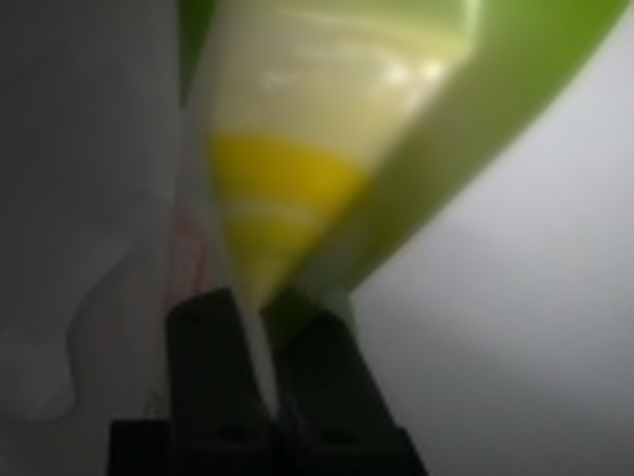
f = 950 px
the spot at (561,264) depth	0.351 m
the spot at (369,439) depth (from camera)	0.081 m
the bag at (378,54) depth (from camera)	0.104 m
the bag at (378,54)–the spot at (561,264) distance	0.261 m
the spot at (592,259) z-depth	0.352 m
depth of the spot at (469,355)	0.324 m
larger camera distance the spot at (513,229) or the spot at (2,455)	the spot at (513,229)
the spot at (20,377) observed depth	0.320 m
